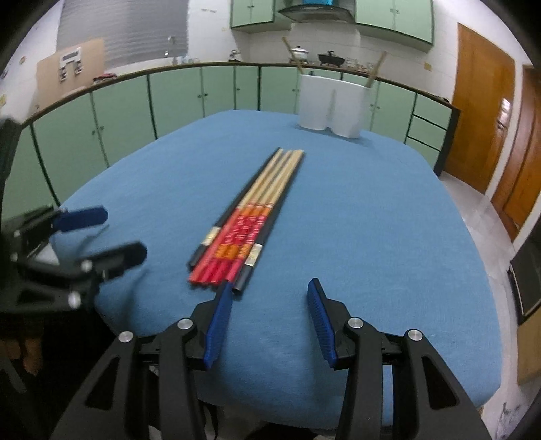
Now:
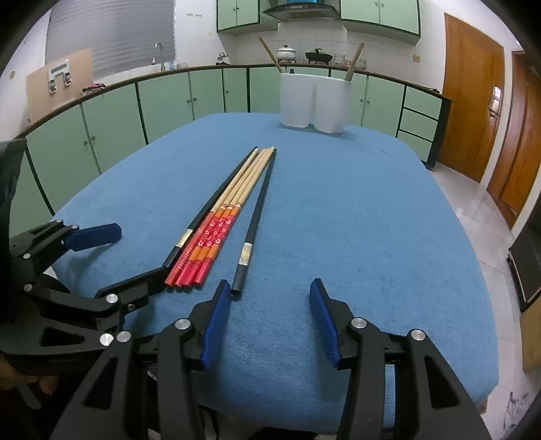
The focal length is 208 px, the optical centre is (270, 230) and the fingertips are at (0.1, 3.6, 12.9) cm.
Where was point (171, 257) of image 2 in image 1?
[197, 256]
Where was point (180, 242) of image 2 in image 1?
[206, 240]
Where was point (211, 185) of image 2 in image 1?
[234, 182]
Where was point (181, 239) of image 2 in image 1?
[207, 237]
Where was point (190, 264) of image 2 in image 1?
[215, 263]
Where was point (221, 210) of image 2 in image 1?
[248, 208]
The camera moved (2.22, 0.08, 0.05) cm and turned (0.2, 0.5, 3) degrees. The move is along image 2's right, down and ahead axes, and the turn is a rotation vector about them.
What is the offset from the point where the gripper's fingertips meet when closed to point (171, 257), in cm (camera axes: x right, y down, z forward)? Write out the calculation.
Match in image 1: (197, 256)
Lens distortion: too large to triangulate
Depth by eye ≈ 14.3 cm
Right of the camera ≈ -7.5 cm
Down from the camera ≈ 2.0 cm
Offset = (right, down, depth) − fingertips = (-7.5, 2.0, 14.3) − (0.1, 3.6, 12.9) = (-7.6, -1.6, 1.4) cm
Between the fingers? no
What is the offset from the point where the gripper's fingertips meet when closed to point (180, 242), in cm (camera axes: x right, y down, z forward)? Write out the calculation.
Match in image 1: (206, 240)
Lens distortion: too large to triangulate
Depth by eye ≈ 15.7 cm
Right of the camera ≈ -7.3 cm
Down from the camera ≈ 0.9 cm
Offset = (right, down, depth) − fingertips = (-7.3, 0.9, 15.7) − (0.1, 3.6, 12.9) = (-7.4, -2.7, 2.8) cm
Between the fingers? no
